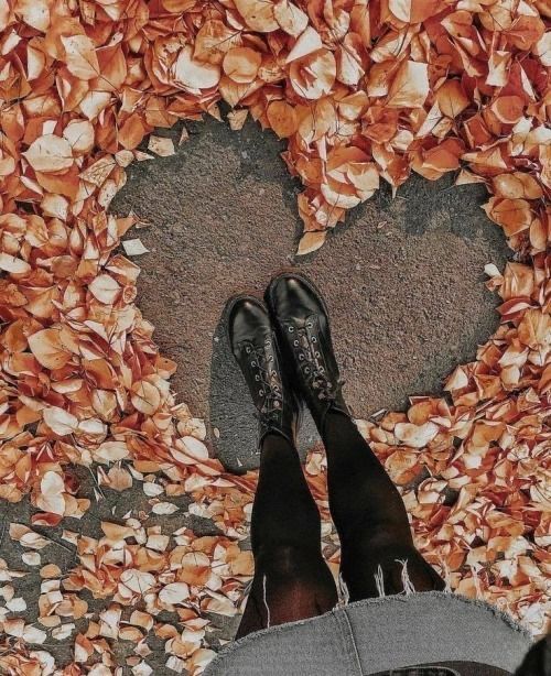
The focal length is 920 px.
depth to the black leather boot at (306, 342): 1.5 metres.
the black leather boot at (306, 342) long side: 0.3 metres.
